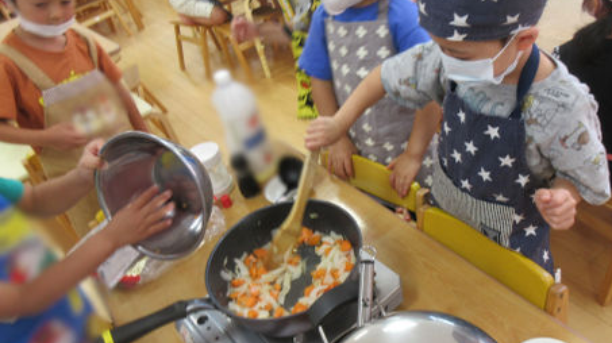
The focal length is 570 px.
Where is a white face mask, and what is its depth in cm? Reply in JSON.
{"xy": [477, 68], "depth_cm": 84.6}
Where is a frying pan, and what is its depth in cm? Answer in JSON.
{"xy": [247, 243], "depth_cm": 95.4}
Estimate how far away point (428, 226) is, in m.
1.049
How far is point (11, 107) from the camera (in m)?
1.052
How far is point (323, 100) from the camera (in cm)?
137.7
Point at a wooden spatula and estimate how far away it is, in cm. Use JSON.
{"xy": [293, 216], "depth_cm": 81.8}
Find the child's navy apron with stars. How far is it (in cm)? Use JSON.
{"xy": [491, 174], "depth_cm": 98.2}
